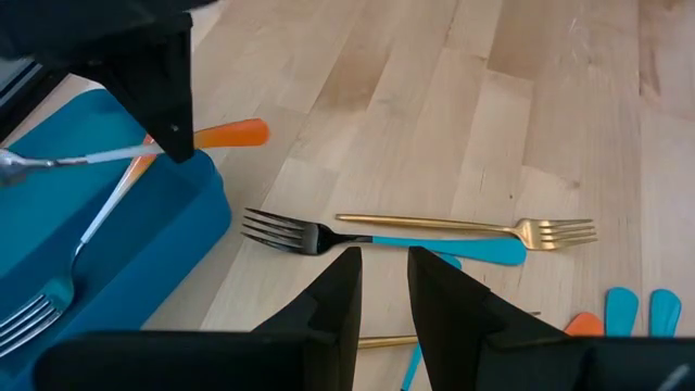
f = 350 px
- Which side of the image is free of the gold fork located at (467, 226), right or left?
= left
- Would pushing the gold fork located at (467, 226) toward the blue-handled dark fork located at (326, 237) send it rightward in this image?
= no
